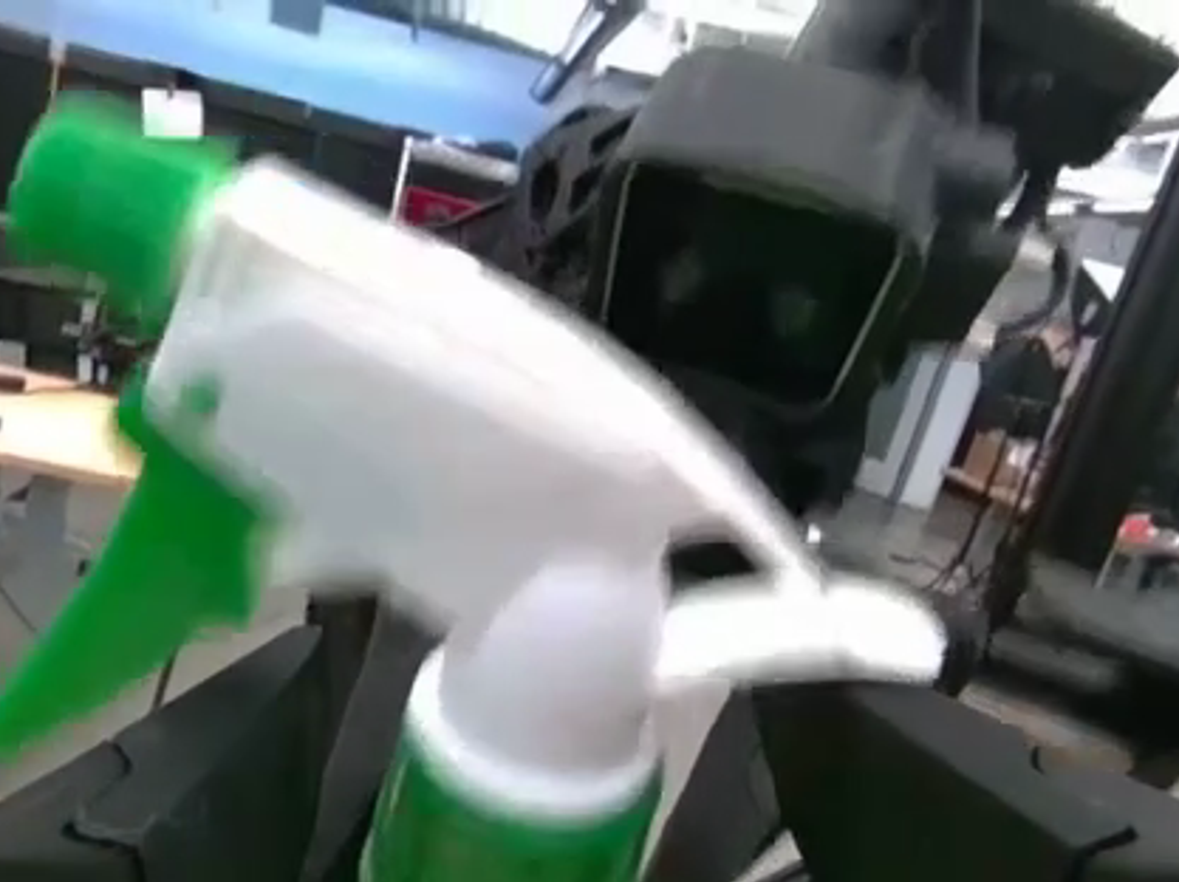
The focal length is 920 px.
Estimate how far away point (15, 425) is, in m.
1.901
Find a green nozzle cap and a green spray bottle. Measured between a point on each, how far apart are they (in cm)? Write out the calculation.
Green nozzle cap: pixel (114, 185), depth ≈ 7.4 cm
Green spray bottle: pixel (405, 436), depth ≈ 8.1 cm
Difference in the image plane ≈ 3.1 cm
Depth difference = 8.1 − 7.4 = 0.7 cm
Distance = √(difference in the image plane² + depth difference²) = √(3.1² + 0.7²) = 3.2 cm
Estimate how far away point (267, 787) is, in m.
0.083
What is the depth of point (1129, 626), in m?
0.139
